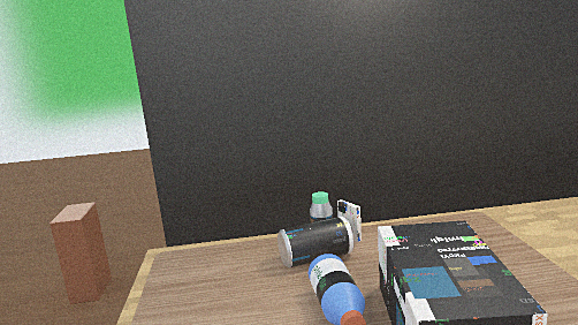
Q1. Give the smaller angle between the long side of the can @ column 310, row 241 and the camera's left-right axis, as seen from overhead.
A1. About 18 deg

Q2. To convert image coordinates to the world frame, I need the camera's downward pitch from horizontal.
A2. About 16 deg

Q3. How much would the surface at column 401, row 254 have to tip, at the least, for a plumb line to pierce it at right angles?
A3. About 0 deg

